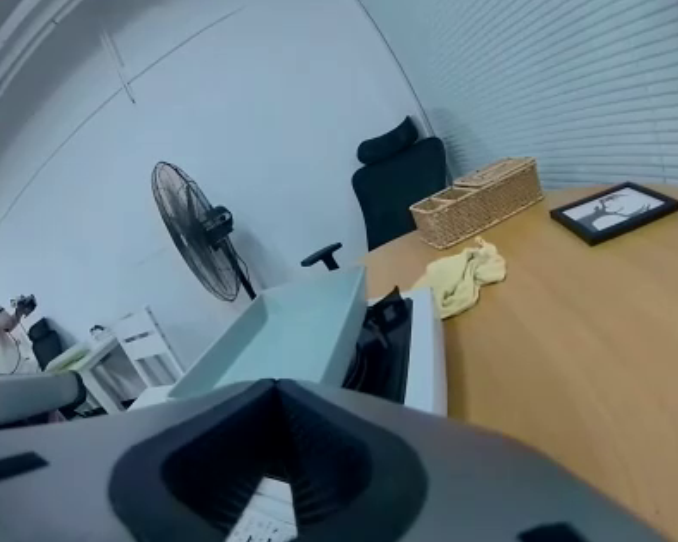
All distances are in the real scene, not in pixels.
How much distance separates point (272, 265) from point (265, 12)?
1450mm

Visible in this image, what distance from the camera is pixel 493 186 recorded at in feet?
1.68

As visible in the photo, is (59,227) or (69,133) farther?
(59,227)

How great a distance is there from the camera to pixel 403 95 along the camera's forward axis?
42.31 inches

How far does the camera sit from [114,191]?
1.14m

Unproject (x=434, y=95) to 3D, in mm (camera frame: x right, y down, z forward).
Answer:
(415, -688, 915)

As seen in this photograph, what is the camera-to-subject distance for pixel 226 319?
4.925 ft

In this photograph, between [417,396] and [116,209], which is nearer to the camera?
[417,396]

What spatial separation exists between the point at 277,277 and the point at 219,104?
103.2cm

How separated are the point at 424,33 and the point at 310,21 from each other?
730 mm

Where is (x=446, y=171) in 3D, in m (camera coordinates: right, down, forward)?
(0.476, -0.417, 1.069)

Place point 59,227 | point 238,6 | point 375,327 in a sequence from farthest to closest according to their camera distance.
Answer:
point 59,227
point 238,6
point 375,327

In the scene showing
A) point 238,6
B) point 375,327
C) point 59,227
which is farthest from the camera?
point 59,227

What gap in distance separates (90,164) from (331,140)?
58.62 inches

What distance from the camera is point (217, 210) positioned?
110.7 cm

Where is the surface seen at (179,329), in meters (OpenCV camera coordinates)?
(-1.012, 0.407, 1.480)

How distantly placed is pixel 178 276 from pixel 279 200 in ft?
2.54

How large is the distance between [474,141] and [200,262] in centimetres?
130.4

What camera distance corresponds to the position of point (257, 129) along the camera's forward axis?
3.912 feet

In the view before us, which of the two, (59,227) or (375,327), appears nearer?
(375,327)

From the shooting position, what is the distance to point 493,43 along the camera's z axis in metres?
0.52

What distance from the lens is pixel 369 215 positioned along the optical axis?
1289 millimetres

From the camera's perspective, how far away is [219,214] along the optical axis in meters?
1.11
